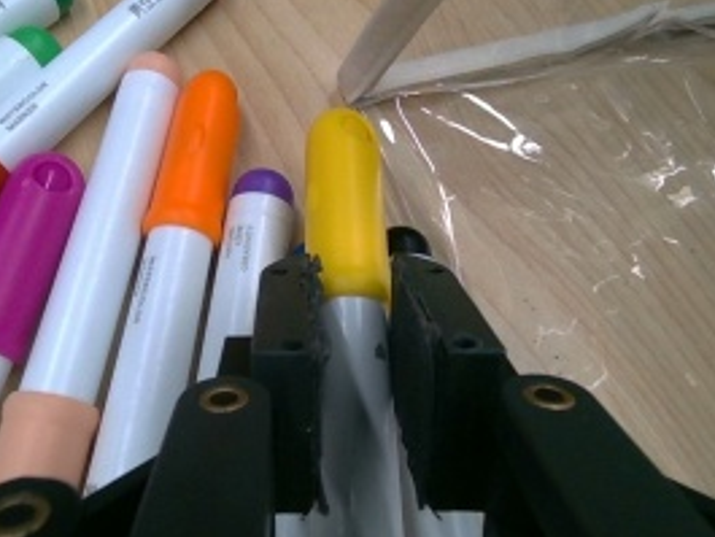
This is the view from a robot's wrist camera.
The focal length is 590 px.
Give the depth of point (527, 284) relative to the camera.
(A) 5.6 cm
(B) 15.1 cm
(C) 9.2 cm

B

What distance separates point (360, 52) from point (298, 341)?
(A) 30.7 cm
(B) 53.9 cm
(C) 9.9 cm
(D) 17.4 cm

C

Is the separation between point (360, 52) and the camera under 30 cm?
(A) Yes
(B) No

A

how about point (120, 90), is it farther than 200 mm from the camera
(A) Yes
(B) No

B

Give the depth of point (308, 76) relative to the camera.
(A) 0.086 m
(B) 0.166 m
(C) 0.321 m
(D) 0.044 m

B

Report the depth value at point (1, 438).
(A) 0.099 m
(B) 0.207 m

A

